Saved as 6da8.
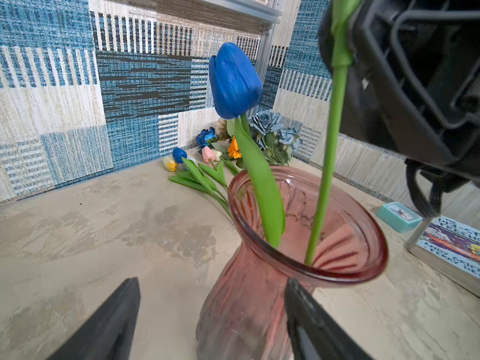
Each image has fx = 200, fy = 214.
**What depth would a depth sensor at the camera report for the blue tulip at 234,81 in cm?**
11.9cm

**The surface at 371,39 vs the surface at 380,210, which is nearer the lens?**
the surface at 371,39

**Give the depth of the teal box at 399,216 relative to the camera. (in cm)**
52.6cm

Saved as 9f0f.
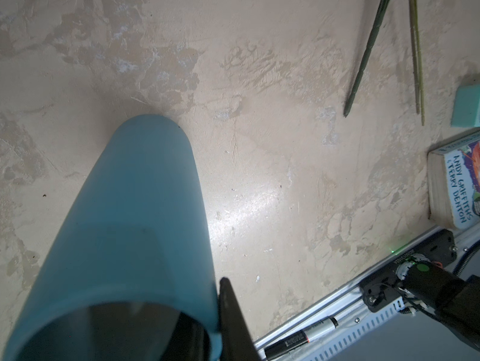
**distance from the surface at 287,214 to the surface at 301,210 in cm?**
2.6cm

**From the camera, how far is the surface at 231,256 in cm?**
32.7cm

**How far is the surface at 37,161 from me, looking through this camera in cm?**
21.5cm

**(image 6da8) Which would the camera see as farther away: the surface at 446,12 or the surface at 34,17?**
the surface at 34,17

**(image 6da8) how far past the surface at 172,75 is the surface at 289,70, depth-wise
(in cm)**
20.8cm

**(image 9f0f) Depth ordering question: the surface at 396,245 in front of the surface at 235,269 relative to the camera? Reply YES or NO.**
NO

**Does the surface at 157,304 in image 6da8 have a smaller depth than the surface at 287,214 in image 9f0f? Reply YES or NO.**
YES

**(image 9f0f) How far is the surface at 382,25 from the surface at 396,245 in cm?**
34.9cm

